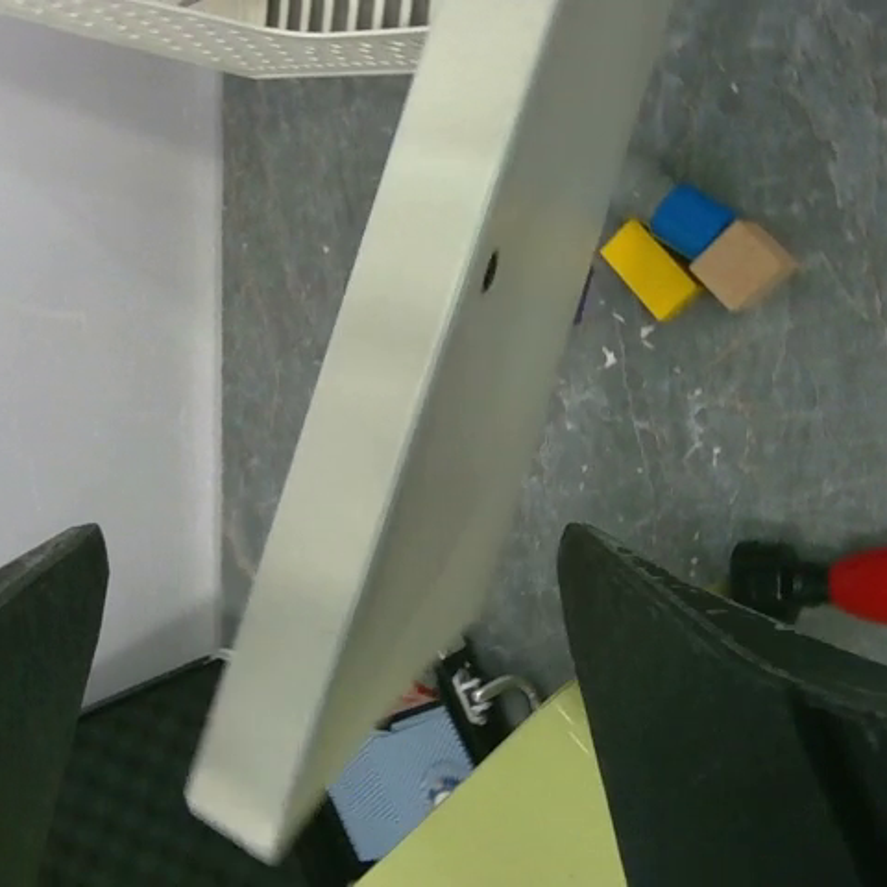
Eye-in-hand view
Q1. Facing the same way as the lens, would the yellow block near (664,285) be off to your left or right?
A. left
B. right
A1. B.

Q2. I want a half-size crop that excludes the yellow block near (664,285). Which half do I discard, right or left?
A. left
B. right
A2. B.

